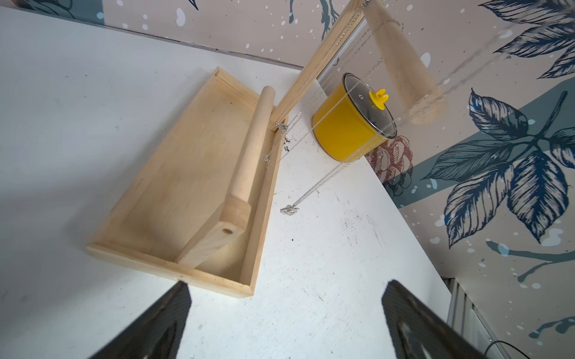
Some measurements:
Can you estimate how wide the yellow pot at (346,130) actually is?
Somewhere near 0.152 metres.
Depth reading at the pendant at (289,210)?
I'd say 0.340 metres.
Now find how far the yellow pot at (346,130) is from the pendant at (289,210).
~0.207 metres
